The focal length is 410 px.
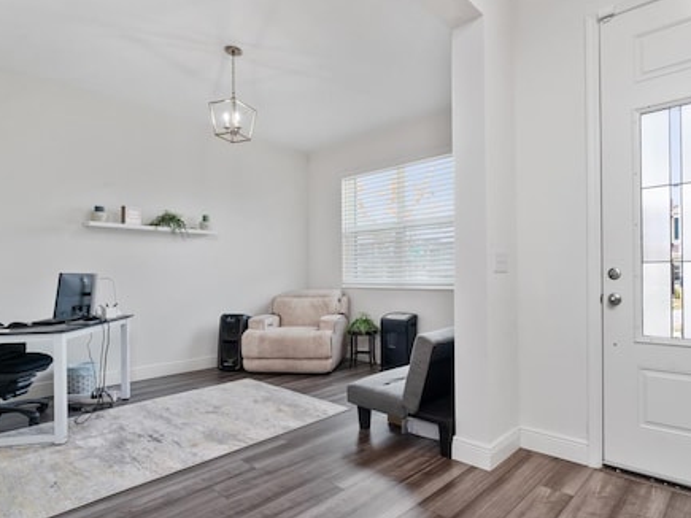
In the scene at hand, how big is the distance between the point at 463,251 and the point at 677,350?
1.19m

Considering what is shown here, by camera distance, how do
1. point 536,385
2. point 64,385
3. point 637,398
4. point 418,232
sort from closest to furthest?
point 637,398 → point 536,385 → point 64,385 → point 418,232

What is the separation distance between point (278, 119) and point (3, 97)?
2.42 meters

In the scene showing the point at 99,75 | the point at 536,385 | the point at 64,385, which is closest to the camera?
the point at 536,385

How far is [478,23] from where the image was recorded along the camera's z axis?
7.46 feet

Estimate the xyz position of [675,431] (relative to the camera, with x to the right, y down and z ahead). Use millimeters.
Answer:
(1653, 862, 1806)

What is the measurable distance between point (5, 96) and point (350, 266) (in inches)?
150

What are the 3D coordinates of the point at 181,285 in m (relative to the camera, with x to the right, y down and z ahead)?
(-1.86, 0.32, 5.05)

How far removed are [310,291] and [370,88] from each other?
2.79m

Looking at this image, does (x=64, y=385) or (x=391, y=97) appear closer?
(x=64, y=385)

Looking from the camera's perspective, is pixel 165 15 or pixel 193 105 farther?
pixel 193 105

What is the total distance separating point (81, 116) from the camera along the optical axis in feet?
14.7

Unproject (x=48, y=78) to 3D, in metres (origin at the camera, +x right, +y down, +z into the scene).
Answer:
(-2.73, -1.67, 4.29)

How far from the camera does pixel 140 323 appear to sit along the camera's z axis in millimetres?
4711

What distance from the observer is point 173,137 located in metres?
5.04

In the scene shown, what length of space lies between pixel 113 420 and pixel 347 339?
8.94 ft

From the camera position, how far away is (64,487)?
229cm

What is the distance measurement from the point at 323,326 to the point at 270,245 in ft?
5.12

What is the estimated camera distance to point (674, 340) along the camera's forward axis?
6.01 ft

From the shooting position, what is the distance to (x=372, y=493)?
199 centimetres

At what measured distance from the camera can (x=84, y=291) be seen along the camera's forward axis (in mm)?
3591

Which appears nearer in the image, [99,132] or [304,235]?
[99,132]

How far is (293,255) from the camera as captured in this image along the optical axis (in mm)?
6129
